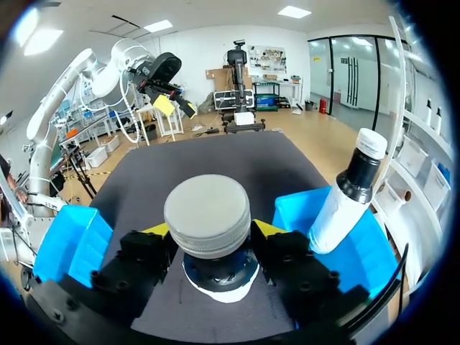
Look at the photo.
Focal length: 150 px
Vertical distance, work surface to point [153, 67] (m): 0.292
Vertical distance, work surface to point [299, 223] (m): 0.000
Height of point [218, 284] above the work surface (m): 0.134
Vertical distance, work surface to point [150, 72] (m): 0.281
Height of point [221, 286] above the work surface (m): 0.132
